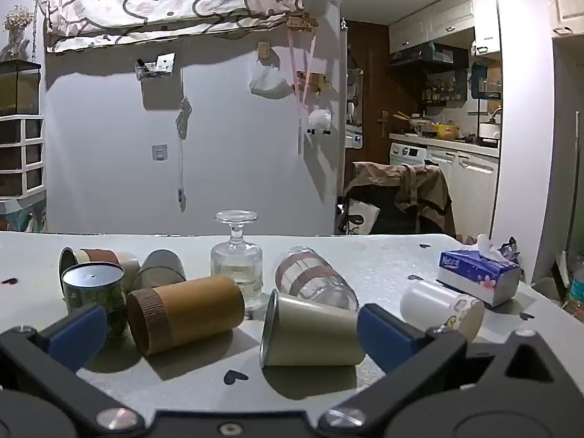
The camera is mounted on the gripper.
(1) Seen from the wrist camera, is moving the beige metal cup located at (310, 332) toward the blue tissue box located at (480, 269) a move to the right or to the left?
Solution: right
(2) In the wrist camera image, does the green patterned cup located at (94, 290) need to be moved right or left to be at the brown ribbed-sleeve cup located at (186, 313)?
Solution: right
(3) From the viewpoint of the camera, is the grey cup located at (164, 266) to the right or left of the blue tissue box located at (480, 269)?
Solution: left
